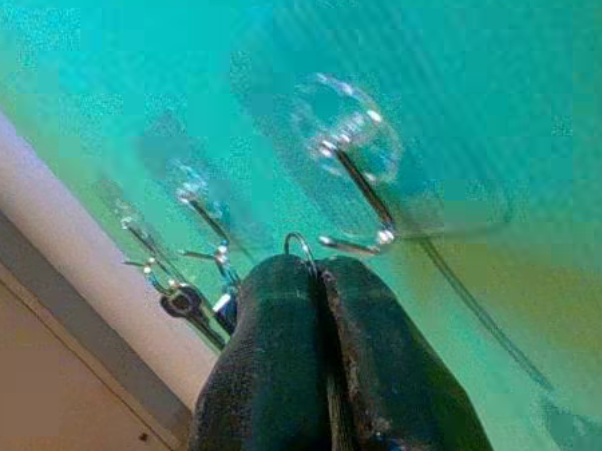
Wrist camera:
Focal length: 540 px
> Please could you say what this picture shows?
A dark two-fingered gripper is reaching towards metal hooks on a glossy blue-green surface.
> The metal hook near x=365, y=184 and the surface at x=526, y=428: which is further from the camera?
surface at x=526, y=428
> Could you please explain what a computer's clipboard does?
It temporarily holds text or other data you have copied or cut so that you can paste it elsewhere.
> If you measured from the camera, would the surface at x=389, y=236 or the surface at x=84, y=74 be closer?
surface at x=389, y=236
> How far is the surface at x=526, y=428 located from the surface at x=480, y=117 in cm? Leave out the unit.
9.8
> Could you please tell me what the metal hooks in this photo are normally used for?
Hooks like these are normally used for hanging things up.
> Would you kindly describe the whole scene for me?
Two dark, textured gripper fingers come up from the bottom of the view, with a small curved piece of metal at their tips. Around them, a row of shiny metal hooks with clear backings stands out against a turquoise surface, and some dark items hang at the left. A pale edge and a brownish area fill the lower left corner.
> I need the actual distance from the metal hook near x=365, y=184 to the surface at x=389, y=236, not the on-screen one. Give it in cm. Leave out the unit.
1.5
